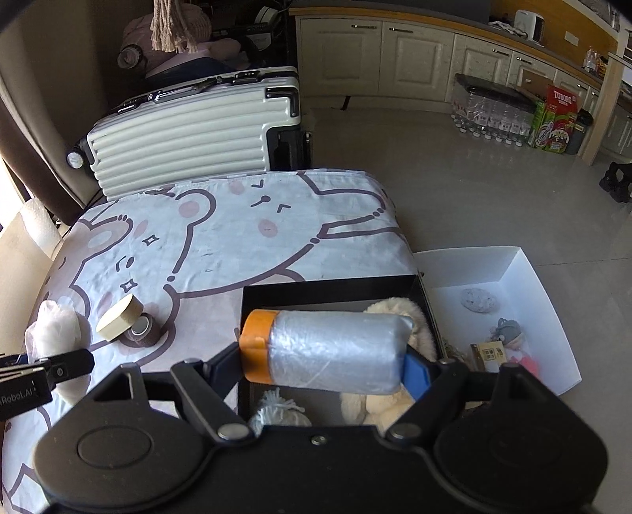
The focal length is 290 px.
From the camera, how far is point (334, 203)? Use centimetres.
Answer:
49.8 cm.
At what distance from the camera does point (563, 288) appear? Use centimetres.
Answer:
57.7 cm.
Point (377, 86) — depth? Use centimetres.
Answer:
112.9 cm.
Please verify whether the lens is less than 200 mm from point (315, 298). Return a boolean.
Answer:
False
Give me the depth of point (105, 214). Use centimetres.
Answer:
50.9 cm.
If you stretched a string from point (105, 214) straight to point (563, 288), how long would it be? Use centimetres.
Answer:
112.0 cm.
